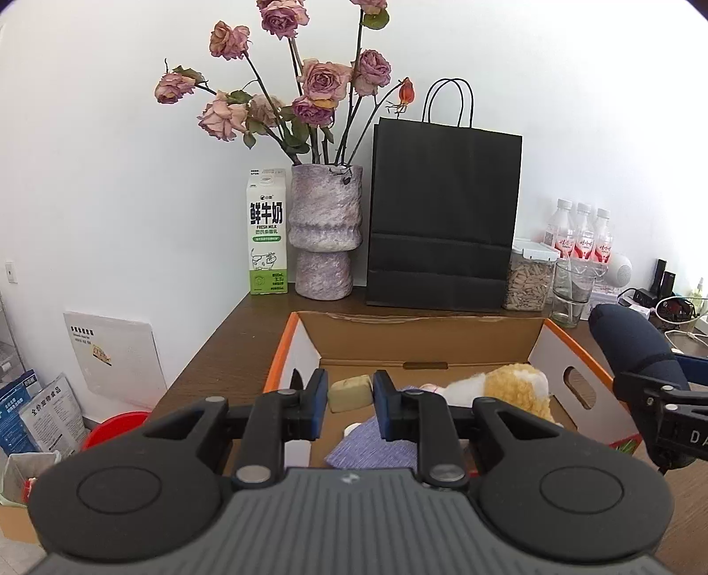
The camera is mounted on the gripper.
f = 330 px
1. Would swinging the camera left bring the white lid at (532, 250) closer to the middle of the image? Return JSON.
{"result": "no"}
2. If a cloth were dragged sideways across the view toward the right, which would be the final one it met, the yellow-and-white plush toy or the small tan block at (350, 396)? Return JSON.
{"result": "the yellow-and-white plush toy"}
3. If the two objects were actually the same size, which would look smaller in the image, the yellow-and-white plush toy or the white lid? Return JSON.
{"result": "the white lid"}
4. Discarding the one that sits higher in the picture, which of the white lid or the yellow-and-white plush toy is kept? Return JSON.
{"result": "the yellow-and-white plush toy"}
5. Starting your eye at the small tan block at (350, 396) in the image and moving it to the white lid, does your gaze move left or right? Return JSON.
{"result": "right"}
6. In a right-to-left scan of the image, is the yellow-and-white plush toy met before or after the midpoint? Return JSON.
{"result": "before"}
